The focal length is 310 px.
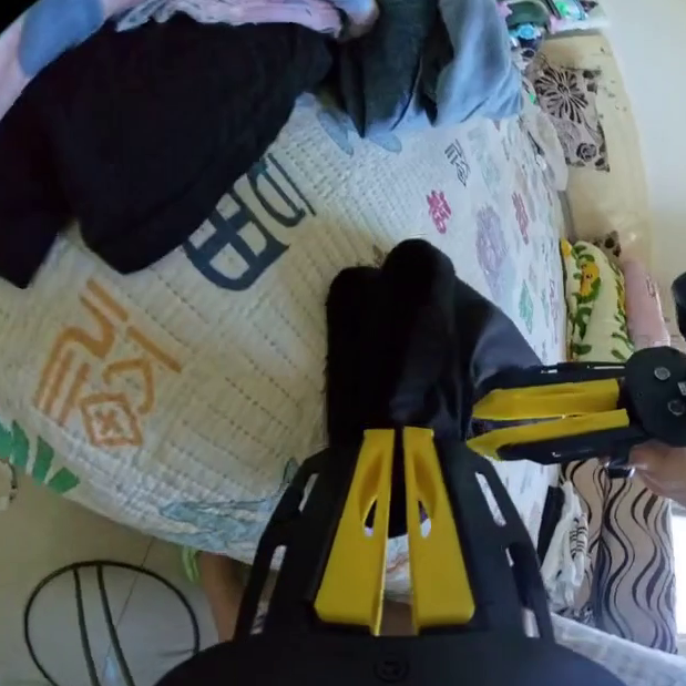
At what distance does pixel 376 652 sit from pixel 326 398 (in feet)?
0.369

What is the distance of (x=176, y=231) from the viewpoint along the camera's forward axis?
92 mm

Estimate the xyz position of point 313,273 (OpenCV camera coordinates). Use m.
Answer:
(-0.014, -0.032, 0.145)

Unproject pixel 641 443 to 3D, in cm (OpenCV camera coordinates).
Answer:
(16.4, 4.5, 11.3)

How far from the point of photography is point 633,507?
610 millimetres

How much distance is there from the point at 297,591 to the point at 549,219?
1091mm

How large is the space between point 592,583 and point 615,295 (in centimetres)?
105.7

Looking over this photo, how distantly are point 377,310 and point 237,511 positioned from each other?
11.6cm

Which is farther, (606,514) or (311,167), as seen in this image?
(606,514)

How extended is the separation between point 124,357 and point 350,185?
0.468 ft

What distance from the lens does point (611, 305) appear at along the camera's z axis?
0.892 metres

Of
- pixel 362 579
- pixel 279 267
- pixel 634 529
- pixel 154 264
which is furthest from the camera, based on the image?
pixel 634 529

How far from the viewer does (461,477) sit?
0.272 feet

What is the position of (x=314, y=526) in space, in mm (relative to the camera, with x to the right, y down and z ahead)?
(-9, 47, 72)

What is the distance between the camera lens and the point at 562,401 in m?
0.150

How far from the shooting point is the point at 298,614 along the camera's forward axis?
1.93 inches

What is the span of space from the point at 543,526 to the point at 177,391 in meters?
0.803

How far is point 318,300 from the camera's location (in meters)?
0.146

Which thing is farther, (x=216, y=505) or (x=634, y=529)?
(x=634, y=529)

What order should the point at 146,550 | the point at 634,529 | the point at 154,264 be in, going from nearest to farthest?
the point at 154,264 < the point at 146,550 < the point at 634,529

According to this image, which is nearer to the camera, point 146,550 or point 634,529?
point 146,550

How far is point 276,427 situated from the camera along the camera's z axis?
0.425 feet

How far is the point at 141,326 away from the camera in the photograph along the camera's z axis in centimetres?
9.8
